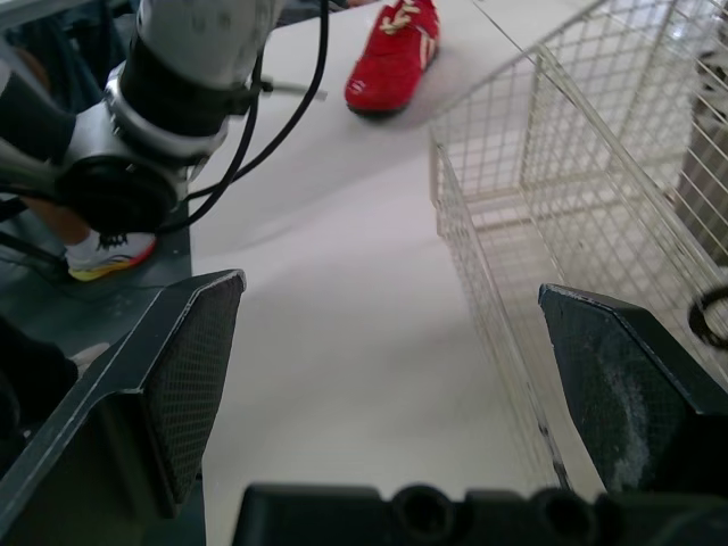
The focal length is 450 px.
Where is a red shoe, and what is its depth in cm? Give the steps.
Pixel: (400, 50)
Opposite edges: (368, 44), (424, 71)
Apparent size = √((424 - 368)² + (71 - 44)²) = 62 px
Real size ≈ 6.4 cm
Depth = focal length × real size / apparent size = 450 × 6.4 / 62 = 46.5 cm
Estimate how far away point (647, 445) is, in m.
0.065
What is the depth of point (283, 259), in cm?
35.8
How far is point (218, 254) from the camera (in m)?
0.374
